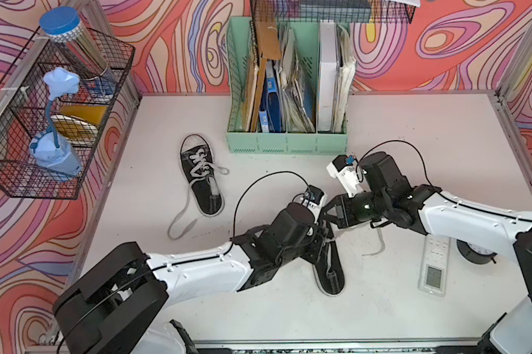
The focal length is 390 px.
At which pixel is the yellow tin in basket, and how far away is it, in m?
(73, 122), 0.714 m
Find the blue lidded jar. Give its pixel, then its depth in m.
(62, 25), 0.702 m
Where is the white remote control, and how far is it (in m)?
(433, 270), 0.861 m
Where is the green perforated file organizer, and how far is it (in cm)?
(303, 35), 108.0 cm
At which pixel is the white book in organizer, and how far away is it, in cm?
(327, 52), 94.6 cm
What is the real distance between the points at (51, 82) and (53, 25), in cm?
20.0
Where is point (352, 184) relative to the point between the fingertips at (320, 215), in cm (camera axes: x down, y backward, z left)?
-7.7, 5.4, -6.5
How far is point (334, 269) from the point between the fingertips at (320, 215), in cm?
11.9
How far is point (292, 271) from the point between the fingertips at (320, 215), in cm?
14.6
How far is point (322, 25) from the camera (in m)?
1.026
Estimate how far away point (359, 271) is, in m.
0.877
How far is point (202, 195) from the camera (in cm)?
95.7
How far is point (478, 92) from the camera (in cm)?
126.9
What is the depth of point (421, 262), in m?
0.884
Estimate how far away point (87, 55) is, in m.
0.765
